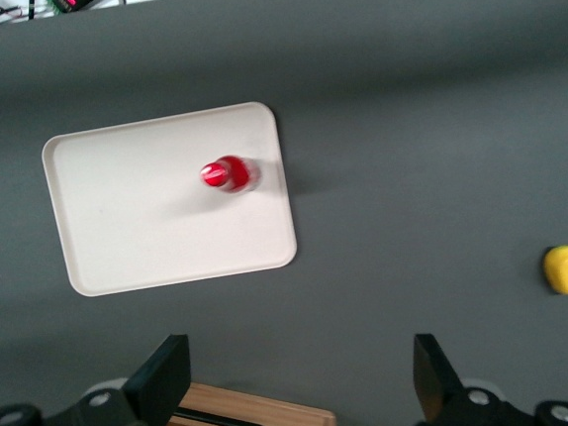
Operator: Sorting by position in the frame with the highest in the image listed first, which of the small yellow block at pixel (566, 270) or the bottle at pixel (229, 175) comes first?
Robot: the bottle
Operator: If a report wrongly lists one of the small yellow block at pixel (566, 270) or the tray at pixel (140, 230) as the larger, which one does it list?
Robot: the small yellow block
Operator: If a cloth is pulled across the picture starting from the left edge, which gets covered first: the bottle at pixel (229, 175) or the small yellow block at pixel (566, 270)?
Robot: the bottle
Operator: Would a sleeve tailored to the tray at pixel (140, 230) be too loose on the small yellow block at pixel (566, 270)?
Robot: yes
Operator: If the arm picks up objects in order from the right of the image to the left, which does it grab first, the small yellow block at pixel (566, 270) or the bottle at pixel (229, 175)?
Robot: the small yellow block
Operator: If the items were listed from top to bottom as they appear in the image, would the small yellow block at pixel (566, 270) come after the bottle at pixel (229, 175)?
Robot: yes
